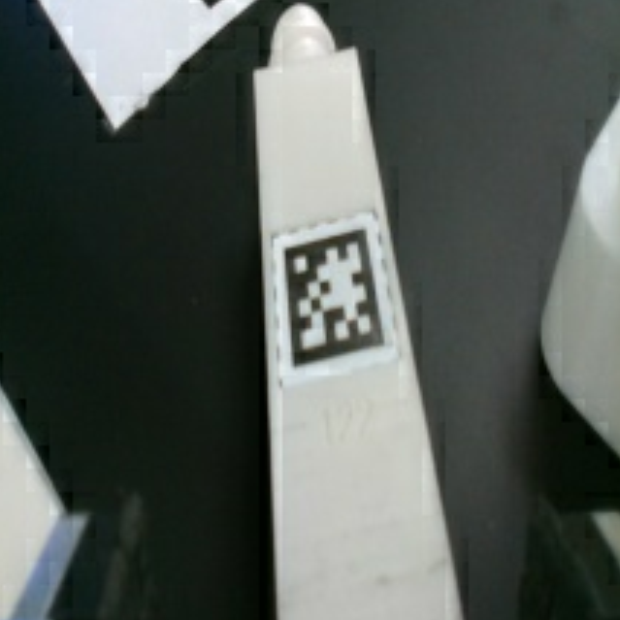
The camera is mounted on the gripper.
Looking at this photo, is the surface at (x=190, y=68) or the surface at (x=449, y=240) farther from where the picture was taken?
surface at (x=190, y=68)
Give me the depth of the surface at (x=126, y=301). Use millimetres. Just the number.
145
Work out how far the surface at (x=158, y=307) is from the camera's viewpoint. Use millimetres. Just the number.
143
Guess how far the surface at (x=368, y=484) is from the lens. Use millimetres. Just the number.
83
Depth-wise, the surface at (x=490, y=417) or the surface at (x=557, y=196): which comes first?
surface at (x=490, y=417)
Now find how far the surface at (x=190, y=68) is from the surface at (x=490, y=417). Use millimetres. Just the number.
137
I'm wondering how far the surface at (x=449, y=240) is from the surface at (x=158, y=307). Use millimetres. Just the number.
92
